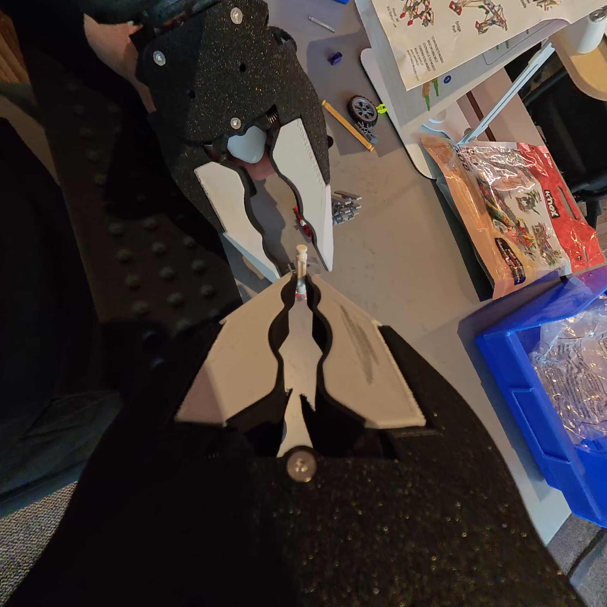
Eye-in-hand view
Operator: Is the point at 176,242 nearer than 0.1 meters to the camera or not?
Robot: No
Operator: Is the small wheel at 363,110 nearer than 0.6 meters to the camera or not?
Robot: Yes
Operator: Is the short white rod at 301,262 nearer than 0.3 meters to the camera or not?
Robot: Yes
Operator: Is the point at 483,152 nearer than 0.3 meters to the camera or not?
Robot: No
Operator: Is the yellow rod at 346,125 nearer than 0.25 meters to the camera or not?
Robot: No
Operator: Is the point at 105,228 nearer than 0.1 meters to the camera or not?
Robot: No
